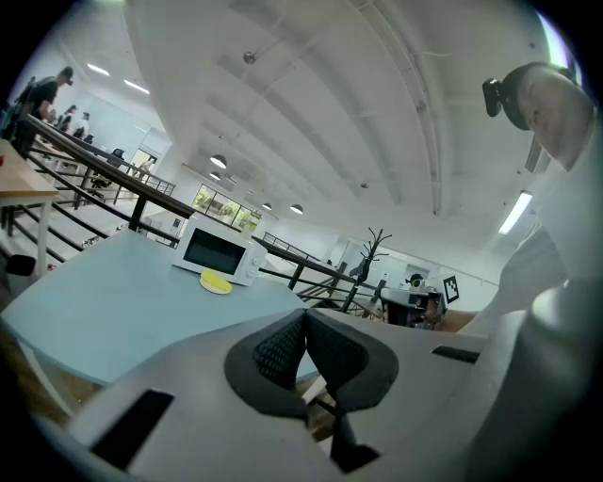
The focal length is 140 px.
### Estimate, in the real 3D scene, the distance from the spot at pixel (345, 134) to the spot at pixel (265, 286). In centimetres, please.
332.9 centimetres

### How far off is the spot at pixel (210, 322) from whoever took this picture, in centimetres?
37.9 centimetres

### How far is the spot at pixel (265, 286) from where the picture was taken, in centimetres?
93.7 centimetres

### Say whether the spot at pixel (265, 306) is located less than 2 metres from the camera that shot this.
yes

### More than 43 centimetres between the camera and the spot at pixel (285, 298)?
yes

